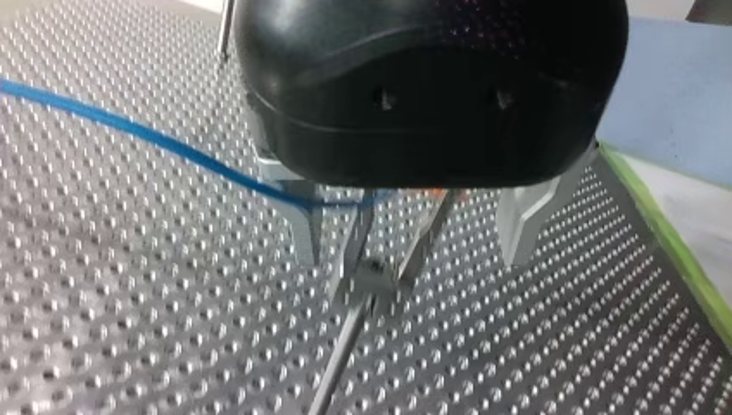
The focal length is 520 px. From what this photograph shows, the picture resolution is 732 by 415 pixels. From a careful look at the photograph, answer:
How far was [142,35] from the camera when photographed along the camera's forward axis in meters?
0.616

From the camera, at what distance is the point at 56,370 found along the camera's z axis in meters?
0.265

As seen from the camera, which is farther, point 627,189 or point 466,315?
point 627,189

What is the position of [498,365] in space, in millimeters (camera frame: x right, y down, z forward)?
(88, 99, 367)

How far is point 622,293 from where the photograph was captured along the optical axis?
493 millimetres

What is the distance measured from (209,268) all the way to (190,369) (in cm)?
8.1

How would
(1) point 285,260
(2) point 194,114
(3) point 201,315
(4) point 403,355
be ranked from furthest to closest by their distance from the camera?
(2) point 194,114, (1) point 285,260, (4) point 403,355, (3) point 201,315

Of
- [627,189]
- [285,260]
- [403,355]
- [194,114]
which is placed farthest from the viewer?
[627,189]

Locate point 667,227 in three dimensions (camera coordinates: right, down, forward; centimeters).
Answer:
(37.4, 0.4, 66.6)

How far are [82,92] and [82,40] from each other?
11.9 cm

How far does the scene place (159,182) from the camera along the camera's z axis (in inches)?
16.15

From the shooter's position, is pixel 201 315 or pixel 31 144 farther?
pixel 31 144

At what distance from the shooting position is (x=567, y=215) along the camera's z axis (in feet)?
1.941

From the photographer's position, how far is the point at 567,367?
1.273ft

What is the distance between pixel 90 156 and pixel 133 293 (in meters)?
0.150

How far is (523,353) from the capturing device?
1.263ft

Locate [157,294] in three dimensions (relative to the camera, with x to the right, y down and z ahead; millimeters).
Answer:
(-133, 44, 327)

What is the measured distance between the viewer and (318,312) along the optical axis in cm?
35.3

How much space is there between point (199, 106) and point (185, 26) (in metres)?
0.218

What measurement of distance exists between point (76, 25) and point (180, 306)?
431mm

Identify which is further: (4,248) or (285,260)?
(285,260)

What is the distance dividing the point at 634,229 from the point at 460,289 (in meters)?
0.311

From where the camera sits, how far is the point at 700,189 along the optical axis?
0.845m
